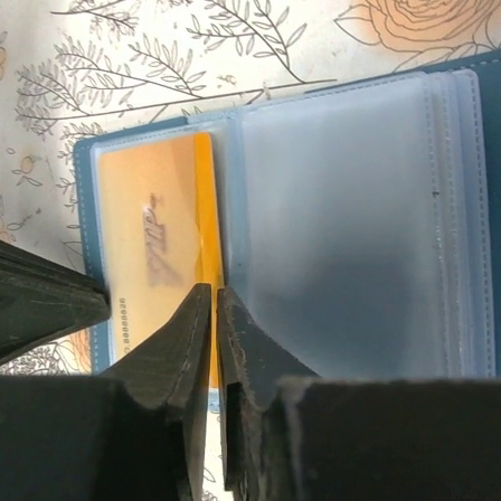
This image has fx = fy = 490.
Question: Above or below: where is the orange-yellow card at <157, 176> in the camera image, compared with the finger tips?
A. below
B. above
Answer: B.

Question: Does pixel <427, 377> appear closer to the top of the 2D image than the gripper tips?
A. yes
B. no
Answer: B.

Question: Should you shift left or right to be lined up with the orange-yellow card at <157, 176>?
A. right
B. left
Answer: B.

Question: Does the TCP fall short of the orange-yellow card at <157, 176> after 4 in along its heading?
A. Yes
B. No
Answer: B.

